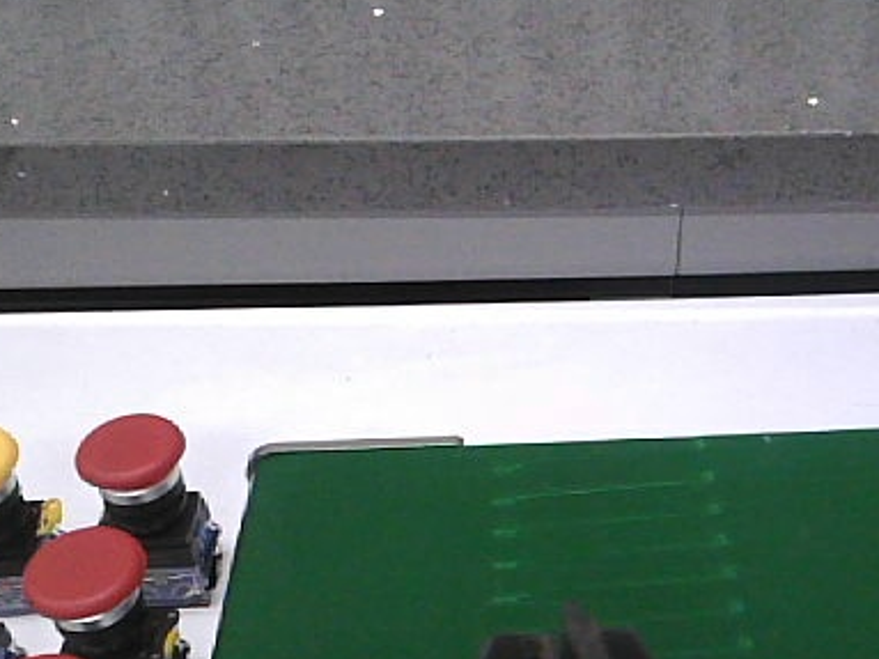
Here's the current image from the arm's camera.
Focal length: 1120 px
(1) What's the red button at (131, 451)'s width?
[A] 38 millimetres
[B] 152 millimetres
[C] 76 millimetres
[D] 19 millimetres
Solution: A
